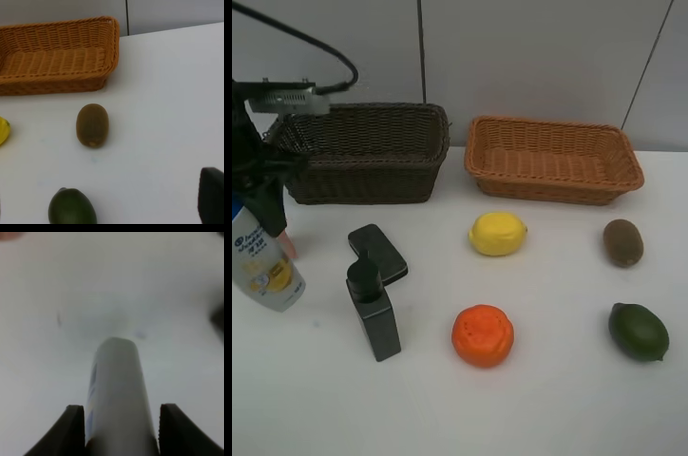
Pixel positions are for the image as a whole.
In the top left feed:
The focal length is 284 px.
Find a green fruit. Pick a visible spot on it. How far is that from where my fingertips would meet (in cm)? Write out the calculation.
Where the fingertips would meet: pixel (99, 185), depth ≈ 12.0 cm
Green fruit: pixel (72, 209), depth ≈ 34.2 cm
Ahead = object depth − fingertip depth = 34.2 − 12.0 = 22.2 cm
Right of the fingertips ≈ -2.3 cm
Down from the fingertips ≈ 8.5 cm
Distance = √(ahead² + right² + down²) = √(22.2² + (-2.3)² + 8.5²) = 23.9 cm
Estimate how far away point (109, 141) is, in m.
0.465
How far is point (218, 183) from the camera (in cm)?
10.2
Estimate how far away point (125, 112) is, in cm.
50.2
